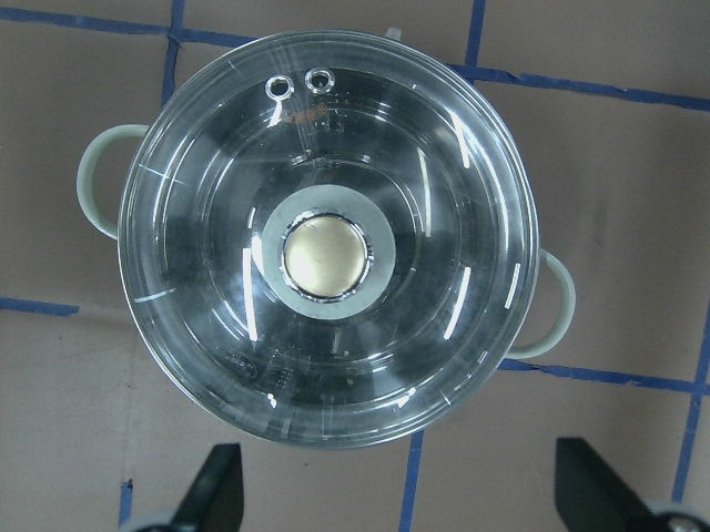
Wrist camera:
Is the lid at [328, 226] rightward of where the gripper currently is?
no
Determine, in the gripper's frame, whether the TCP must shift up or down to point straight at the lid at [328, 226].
up
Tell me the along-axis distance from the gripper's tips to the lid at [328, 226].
85 mm
